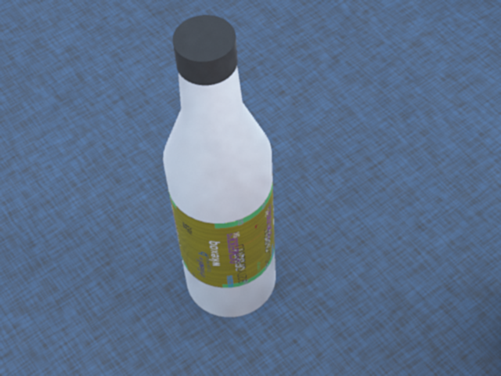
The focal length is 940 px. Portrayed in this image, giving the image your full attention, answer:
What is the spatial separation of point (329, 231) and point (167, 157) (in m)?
0.179

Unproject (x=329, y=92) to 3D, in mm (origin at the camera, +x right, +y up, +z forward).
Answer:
(60, 74, 723)

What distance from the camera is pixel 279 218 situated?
2.166ft

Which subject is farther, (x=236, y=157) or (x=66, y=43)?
(x=66, y=43)

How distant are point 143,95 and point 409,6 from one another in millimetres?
229

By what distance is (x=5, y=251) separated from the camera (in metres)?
0.653

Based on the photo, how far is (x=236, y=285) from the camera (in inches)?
22.99

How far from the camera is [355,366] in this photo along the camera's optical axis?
59.5 cm

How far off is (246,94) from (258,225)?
205 millimetres

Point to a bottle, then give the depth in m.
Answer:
(219,175), 0.495 m

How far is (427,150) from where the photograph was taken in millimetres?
689

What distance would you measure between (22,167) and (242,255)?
0.721 feet

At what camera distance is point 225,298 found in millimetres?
597

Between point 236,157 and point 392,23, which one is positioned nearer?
point 236,157

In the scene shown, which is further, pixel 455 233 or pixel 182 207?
pixel 455 233

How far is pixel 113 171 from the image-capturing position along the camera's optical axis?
0.689 metres

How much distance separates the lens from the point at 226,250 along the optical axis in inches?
21.56

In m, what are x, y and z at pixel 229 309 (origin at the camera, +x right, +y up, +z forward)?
(-0.013, -0.078, 0.609)
